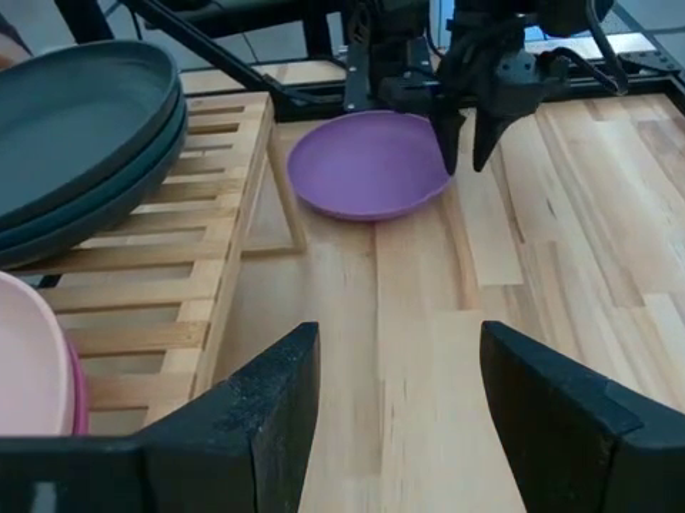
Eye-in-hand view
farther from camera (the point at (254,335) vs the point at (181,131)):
the point at (254,335)
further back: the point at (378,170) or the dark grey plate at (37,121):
the point at (378,170)
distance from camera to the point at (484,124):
449 mm
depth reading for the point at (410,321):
406 mm
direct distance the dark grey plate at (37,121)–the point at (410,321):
313 mm
